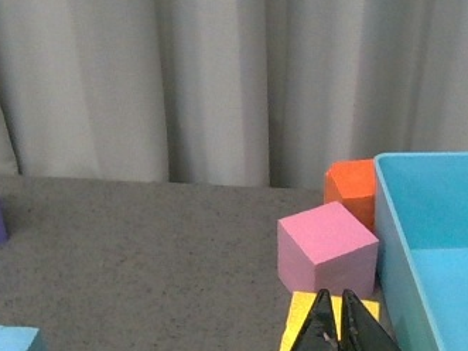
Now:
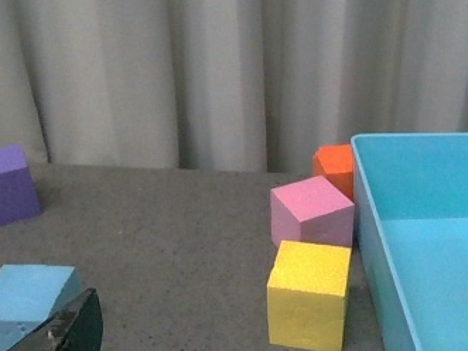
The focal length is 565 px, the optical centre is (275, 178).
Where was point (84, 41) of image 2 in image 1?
[55, 37]
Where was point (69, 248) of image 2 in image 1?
[39, 286]
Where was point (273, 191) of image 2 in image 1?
[281, 222]
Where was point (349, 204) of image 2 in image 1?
[373, 239]
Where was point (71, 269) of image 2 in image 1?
[34, 331]
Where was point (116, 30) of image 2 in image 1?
[93, 24]
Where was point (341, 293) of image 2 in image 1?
out of view
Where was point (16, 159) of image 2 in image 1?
out of view
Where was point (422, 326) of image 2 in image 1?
out of view
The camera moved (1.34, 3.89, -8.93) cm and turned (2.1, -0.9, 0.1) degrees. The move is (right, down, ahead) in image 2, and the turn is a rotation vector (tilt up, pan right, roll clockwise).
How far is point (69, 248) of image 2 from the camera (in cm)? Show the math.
In image 1: (39, 286)
Lens distortion: small
Corrected for the turn = (39, 286) rotated by (-2.1, 0.9, -0.1) degrees = (48, 307)
Shift in y = 307 - 248 = 59 px
Pixels from centre = 307 - 178 = 129 px
Depth = (focal length * move down - pixels from centre * move ahead) / shift = (565 * 3.89 - 129 * (-8.93)) / 59 = (2197.85 - (-1151.97)) / 59 = 3349.82 / 59 = 56.8 cm
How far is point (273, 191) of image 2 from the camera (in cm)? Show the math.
In image 1: (281, 222)
Lens distortion: small
Corrected for the turn = (281, 222) rotated by (-2.1, 0.9, -0.1) degrees = (290, 243)
Shift in y = 243 - 191 = 52 px
Pixels from centre = 243 - 178 = 65 px
Depth = (focal length * move down - pixels from centre * move ahead) / shift = (565 * 3.89 - 65 * (-8.93)) / 52 = (2197.85 - (-580.45)) / 52 = 2778.3 / 52 = 53.4 cm
